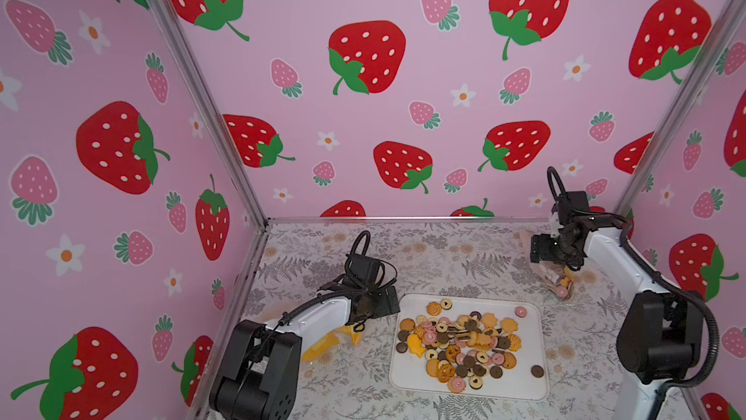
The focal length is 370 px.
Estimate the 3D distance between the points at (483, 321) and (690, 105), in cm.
75.6
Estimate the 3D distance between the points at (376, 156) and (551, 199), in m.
0.59
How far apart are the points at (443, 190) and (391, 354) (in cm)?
54.8
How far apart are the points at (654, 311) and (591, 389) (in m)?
0.44
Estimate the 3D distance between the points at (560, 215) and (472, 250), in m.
0.39
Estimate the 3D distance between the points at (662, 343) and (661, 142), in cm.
71.9
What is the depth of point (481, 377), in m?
0.89
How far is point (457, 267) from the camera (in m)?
1.12
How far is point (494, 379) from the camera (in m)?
0.90
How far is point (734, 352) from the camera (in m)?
0.80
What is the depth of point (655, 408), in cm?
57.8
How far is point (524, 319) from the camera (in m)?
1.00
